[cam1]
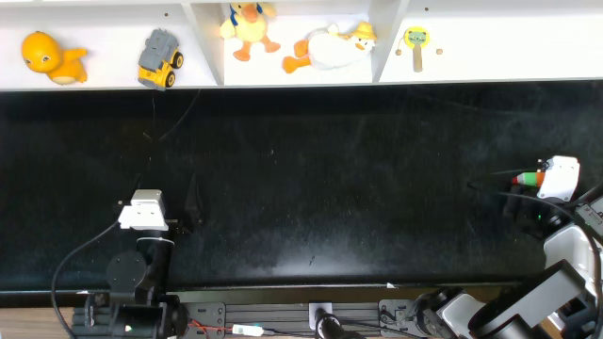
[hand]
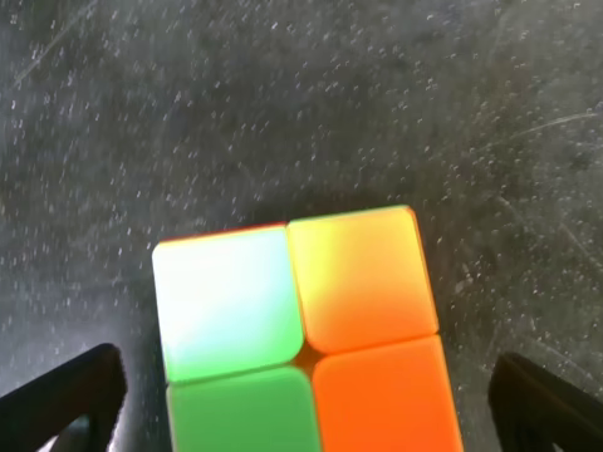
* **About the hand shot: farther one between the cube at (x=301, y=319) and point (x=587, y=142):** Point (x=587, y=142)
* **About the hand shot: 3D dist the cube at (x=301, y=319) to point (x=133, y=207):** 7 cm
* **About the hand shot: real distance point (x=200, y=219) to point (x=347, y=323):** 6 cm
